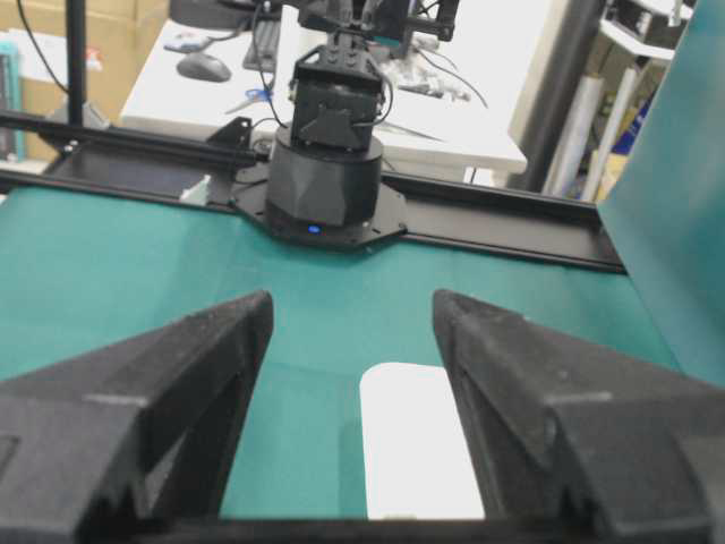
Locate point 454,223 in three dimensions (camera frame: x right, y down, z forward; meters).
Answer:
(0.122, -0.074, 0.924)

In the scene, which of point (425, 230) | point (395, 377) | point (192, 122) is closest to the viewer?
point (395, 377)

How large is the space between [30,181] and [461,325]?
80.2cm

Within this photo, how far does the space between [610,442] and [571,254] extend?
0.878 metres

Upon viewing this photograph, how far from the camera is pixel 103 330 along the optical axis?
1.997 ft

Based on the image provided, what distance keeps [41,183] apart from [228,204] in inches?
8.00

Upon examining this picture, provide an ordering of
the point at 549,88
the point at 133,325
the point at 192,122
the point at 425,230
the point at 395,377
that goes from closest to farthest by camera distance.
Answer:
the point at 395,377, the point at 133,325, the point at 425,230, the point at 192,122, the point at 549,88

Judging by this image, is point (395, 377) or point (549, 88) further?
point (549, 88)

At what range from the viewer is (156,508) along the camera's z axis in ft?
0.259

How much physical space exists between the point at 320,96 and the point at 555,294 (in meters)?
0.335

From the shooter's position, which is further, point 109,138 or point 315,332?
point 109,138

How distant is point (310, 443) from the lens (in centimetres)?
53.8

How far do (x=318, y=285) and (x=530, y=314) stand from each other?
0.724ft

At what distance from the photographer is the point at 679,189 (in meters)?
0.806

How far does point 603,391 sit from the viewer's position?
0.071m

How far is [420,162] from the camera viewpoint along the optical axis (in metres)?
1.448

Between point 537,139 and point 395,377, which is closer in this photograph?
point 395,377

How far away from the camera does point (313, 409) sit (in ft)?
1.869

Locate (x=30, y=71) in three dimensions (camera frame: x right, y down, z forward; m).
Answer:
(-1.178, -0.757, 2.643)

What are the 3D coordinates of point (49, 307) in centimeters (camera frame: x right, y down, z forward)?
(-26.1, 2.1, 62.2)

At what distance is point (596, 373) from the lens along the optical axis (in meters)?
0.076

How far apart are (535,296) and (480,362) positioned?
720mm

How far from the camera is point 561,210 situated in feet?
3.326
